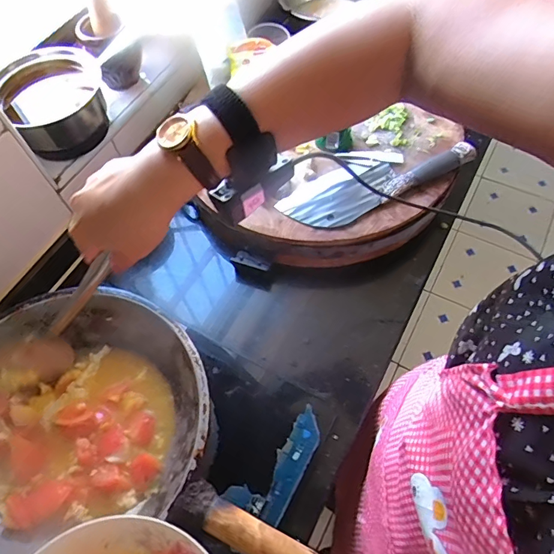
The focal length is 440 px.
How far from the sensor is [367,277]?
0.755 metres

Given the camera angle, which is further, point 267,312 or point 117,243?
point 267,312

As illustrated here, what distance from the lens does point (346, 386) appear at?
0.638 m

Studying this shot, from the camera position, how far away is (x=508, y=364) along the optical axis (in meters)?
0.252

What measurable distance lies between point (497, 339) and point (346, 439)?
0.377 metres

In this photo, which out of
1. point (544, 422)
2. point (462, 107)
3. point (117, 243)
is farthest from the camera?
point (117, 243)

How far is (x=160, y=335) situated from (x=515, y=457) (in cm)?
41.9

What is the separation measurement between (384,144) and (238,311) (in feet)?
1.209

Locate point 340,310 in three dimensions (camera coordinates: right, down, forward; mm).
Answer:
(102, 54, 713)

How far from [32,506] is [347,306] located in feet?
1.618

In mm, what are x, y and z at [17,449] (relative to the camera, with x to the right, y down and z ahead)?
(-299, 199, 509)

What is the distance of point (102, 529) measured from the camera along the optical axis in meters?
0.352

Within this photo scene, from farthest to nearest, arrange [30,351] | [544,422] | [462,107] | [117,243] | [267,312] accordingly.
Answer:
1. [267,312]
2. [30,351]
3. [117,243]
4. [462,107]
5. [544,422]

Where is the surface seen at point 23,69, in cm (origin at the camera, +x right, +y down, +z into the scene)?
(-37.4, -30.6, 65.2)

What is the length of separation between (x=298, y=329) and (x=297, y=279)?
108 mm

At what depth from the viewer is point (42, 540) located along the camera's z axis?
1.525ft

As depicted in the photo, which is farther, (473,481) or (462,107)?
(462,107)

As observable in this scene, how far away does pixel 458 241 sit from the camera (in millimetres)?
1600

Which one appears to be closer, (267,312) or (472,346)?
(472,346)

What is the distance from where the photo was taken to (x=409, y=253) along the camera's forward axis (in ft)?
2.506

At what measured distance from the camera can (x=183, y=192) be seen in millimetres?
303

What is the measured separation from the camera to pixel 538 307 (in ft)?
0.852
